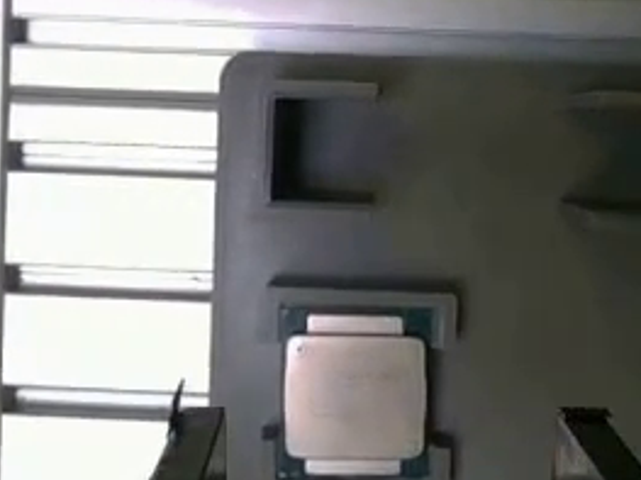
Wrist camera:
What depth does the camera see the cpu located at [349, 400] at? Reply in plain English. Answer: From where the picture was taken, the cpu located at [349, 400] is about 29.3 centimeters away.
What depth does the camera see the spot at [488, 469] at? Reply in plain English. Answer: From where the picture was taken, the spot at [488, 469] is about 31.1 centimeters away.
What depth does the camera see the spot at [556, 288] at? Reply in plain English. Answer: From where the picture was taken, the spot at [556, 288] is about 30.2 centimeters away.
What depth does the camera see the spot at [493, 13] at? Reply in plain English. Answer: From where the picture was taken, the spot at [493, 13] is about 29.8 centimeters away.
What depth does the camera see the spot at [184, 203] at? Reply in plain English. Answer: From where the picture was taken, the spot at [184, 203] is about 30.8 centimeters away.
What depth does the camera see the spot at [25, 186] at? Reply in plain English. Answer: From where the picture was taken, the spot at [25, 186] is about 30.8 centimeters away.
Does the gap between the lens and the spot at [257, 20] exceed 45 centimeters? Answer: nope
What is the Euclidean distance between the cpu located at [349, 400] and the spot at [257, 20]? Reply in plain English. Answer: A string stretched from the cpu located at [349, 400] to the spot at [257, 20] would measure 12.0 centimeters.
